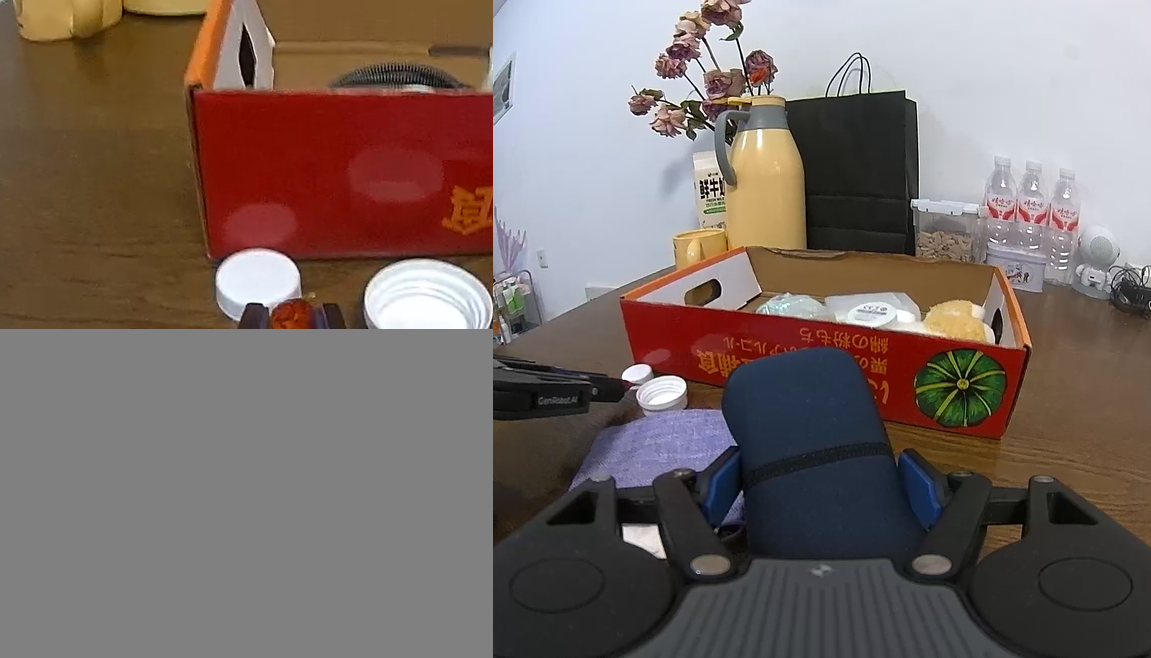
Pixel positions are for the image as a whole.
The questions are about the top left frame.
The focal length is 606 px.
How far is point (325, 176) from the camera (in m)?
0.204
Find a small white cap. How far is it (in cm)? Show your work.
Position in the image: (259, 284)
Edges: (214, 294), (297, 266)
Size in pixels = sqrt((297 - 214)^2 + (294 - 266)^2) = 88 px
Actual size ≈ 3.1 cm
Depth = focal length * actual size / size in pixels = 606 * 3.1 / 88 = 21.3 cm
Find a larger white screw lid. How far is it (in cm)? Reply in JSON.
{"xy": [427, 308], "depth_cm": 18.7}
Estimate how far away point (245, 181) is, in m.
0.205
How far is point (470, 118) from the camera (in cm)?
19.1
